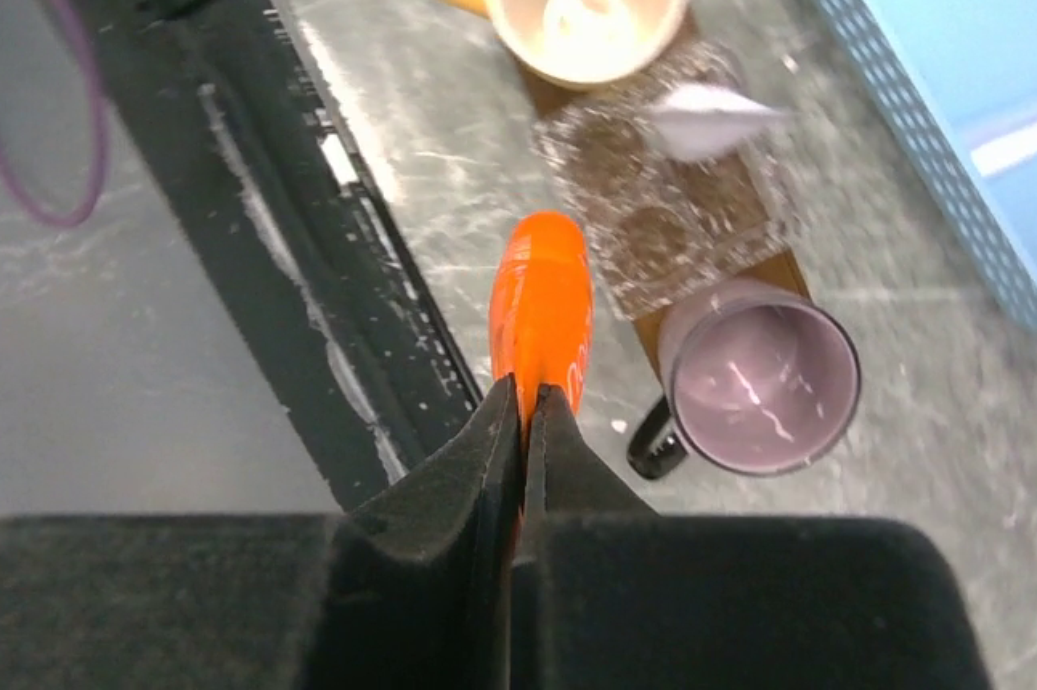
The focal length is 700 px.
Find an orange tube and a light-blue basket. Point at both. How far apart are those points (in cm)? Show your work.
Orange tube: pixel (541, 288), depth ≈ 18.6 cm
Light-blue basket: pixel (1028, 31), depth ≈ 39.1 cm
Offset in the image plane ≈ 31.0 cm
Depth offset = 39.1 - 18.6 = 20.5 cm
Straight-line distance = √(offset in the image plane² + depth offset²) = √(31.0² + 20.5²) = 37.2 cm
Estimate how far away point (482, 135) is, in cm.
42.2
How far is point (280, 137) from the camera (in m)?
0.427
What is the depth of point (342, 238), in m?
0.438
